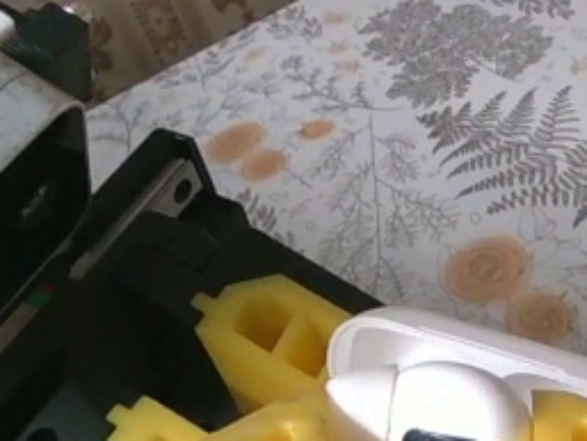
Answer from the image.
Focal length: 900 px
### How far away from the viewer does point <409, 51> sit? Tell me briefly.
Close to 57.4 cm.

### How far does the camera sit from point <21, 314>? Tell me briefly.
Point <21, 314> sits about 18.9 cm away.

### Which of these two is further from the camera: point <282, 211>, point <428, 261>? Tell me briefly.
point <282, 211>

